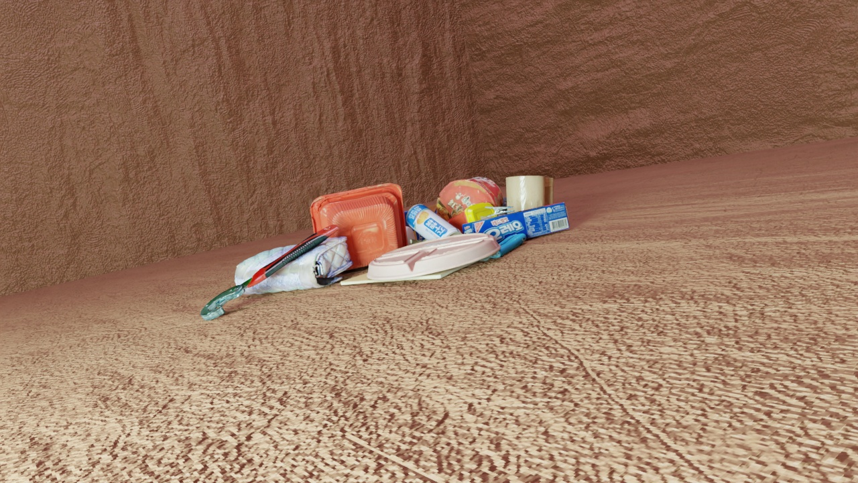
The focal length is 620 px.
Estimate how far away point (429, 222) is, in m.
1.452
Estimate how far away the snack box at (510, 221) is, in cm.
119.1
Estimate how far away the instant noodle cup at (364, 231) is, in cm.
119.9
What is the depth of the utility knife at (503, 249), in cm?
106.7
